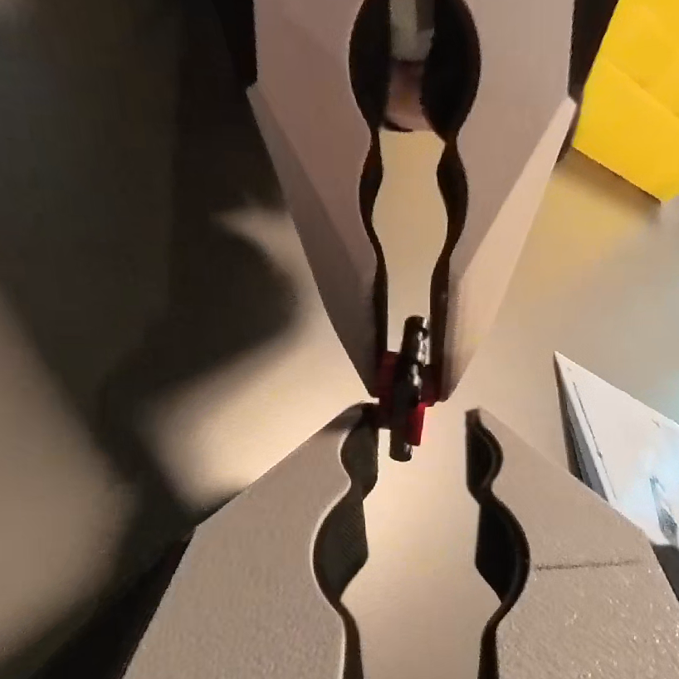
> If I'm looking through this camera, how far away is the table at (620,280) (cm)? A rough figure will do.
About 37 cm.
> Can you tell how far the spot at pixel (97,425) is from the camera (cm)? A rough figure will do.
The spot at pixel (97,425) sits about 14 cm away.
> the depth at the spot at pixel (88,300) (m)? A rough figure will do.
About 0.16 m from the camera.
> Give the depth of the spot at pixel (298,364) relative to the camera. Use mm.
185 mm from the camera.
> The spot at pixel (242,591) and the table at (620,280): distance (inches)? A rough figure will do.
It comes to 13 in.
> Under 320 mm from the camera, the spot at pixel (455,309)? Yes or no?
Yes.
